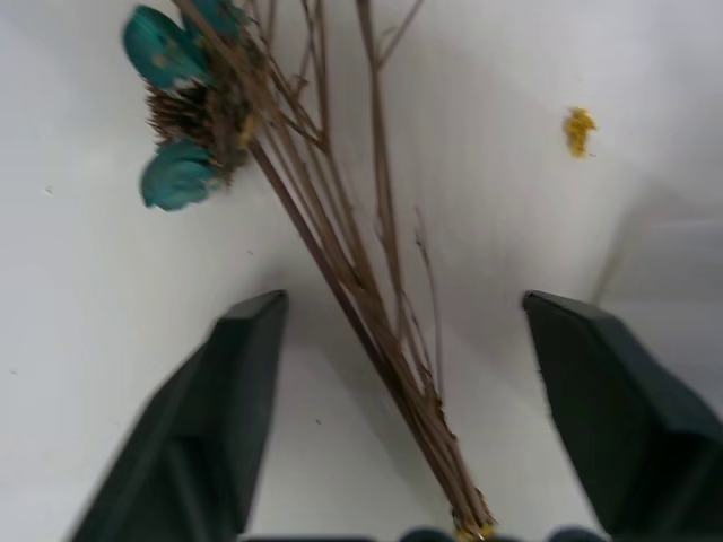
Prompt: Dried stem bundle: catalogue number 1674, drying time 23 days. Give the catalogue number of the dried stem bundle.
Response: The catalogue number of the dried stem bundle is 1674.

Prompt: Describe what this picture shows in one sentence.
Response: A bundle of dried brown stems with a teal-petalled flower lies on a white surface between two dark gripper fingers.

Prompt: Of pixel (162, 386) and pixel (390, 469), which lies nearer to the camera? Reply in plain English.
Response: It's pixel (162, 386).

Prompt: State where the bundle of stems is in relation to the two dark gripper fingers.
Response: The stems lie on the white surface between the two fingers.

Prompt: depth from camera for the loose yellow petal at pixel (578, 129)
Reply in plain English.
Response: It's roughly 13.0 cm from the lens.

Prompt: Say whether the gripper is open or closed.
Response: Open

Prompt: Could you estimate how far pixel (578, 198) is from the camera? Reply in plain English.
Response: Its depth is about 13.0 cm.

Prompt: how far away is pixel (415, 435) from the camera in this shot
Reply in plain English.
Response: Approximately 11.4 cm.

